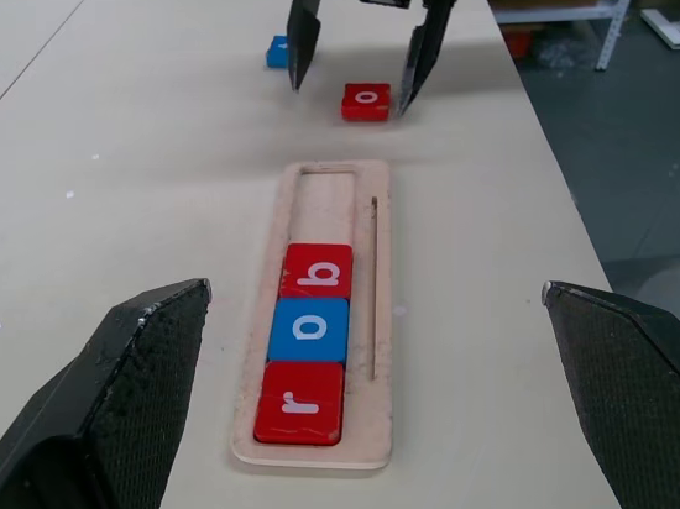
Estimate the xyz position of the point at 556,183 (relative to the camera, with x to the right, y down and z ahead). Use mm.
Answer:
(117, -38, 263)

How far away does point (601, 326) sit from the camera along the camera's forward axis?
0.08 meters

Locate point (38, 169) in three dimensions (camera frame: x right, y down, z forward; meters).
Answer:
(-0.176, -0.050, 0.279)

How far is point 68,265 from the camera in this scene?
229 mm

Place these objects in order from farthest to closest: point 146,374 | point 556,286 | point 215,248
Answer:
point 215,248 → point 556,286 → point 146,374

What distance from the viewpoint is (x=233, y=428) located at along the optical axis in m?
0.17

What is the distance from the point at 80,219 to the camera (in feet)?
0.82

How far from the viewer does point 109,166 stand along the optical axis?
11.01 inches

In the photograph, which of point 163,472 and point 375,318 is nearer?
point 163,472

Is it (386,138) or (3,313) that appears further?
(386,138)

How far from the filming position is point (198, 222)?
0.25m

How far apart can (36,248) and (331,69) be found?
223 mm

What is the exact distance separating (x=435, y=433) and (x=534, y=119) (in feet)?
0.70

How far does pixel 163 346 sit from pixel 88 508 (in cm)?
2.5

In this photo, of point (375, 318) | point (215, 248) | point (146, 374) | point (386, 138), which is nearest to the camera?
point (146, 374)

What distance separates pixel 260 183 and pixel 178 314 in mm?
189

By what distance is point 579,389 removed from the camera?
9.0cm

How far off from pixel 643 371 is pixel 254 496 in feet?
0.43

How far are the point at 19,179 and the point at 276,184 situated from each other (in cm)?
15.0

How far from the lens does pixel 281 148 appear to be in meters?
0.29

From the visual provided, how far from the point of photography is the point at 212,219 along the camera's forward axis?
0.25 metres

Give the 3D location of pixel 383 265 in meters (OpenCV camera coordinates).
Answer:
(0.020, 0.005, 0.223)

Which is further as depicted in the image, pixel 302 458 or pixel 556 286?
pixel 302 458
